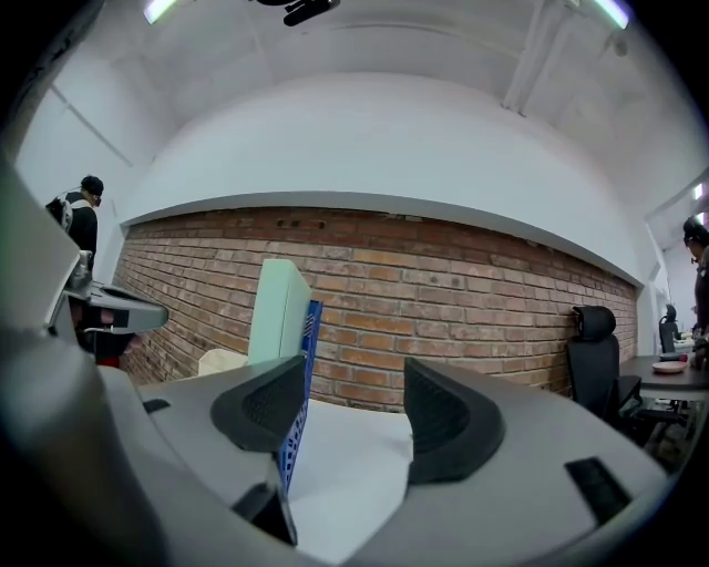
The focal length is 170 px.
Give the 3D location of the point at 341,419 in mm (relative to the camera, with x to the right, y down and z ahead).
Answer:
(-39, 405, 403)

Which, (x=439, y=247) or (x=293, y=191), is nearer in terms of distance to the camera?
(x=293, y=191)

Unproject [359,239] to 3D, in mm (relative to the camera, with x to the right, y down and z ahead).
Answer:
(15, -149, 617)

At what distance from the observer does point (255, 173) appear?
1.868 feet

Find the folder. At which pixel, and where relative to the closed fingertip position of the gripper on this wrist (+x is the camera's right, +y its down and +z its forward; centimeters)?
(278, 311), offset (-7.5, -1.9, 6.1)

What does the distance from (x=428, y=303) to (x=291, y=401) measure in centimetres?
54.5

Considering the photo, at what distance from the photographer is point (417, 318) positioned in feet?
1.752

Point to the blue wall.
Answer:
(314, 332)

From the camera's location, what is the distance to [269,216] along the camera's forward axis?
68.0 centimetres

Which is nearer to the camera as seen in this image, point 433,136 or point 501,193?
point 501,193

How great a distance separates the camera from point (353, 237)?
621 millimetres

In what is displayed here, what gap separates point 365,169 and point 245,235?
581 mm

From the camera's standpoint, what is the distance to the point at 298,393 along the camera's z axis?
0.083 m

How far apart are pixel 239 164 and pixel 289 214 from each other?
0.368m

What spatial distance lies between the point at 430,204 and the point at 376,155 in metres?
0.271

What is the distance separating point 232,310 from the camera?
57.9 cm

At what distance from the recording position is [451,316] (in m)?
0.526

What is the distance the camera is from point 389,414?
0.425 metres
